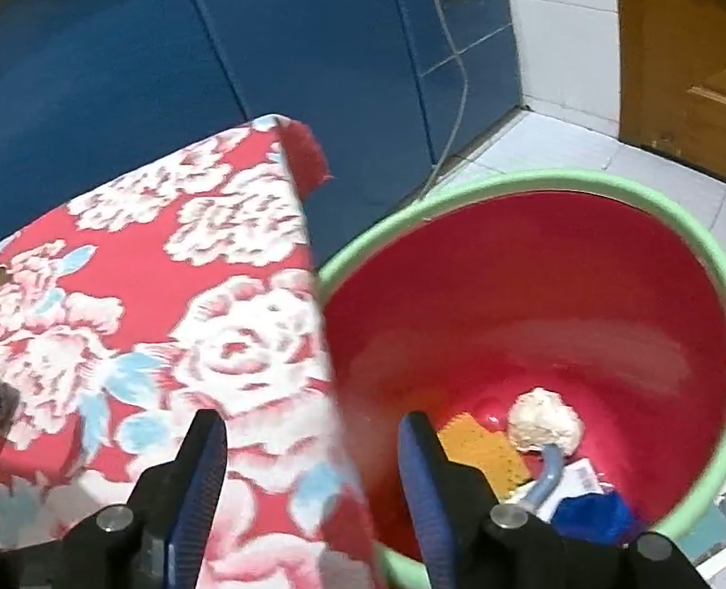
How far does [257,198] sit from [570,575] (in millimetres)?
297

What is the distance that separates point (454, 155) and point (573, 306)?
889 mm

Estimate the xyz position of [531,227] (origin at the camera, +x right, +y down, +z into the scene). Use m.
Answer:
(0.111, -0.044, 0.311)

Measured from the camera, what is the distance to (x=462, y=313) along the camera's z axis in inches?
14.52

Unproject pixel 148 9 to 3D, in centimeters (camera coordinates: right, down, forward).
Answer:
(-28.6, -39.7, 55.9)

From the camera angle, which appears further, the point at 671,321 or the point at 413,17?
the point at 413,17

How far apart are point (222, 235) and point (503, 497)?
0.30m

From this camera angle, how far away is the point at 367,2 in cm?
79.3

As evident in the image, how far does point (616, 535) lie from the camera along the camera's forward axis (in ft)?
1.02

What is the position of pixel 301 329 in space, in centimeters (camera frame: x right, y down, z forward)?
(-2.9, 1.7, 23.8)

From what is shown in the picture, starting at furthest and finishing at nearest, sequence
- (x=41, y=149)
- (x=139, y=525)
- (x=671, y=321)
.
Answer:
(x=41, y=149) → (x=671, y=321) → (x=139, y=525)

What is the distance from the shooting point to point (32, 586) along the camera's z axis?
0.192ft

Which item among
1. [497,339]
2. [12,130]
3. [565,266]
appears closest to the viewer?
[565,266]

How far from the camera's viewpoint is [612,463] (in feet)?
1.23

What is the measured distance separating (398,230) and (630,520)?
0.938 ft

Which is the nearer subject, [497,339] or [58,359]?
[58,359]

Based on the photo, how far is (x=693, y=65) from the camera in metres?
0.80

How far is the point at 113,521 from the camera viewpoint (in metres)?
0.07

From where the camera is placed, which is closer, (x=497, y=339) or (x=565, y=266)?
(x=565, y=266)

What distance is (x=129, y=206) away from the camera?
0.38m

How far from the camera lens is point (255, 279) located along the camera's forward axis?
271 mm

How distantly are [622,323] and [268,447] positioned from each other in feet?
0.83

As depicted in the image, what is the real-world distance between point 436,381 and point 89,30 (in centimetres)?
60.5
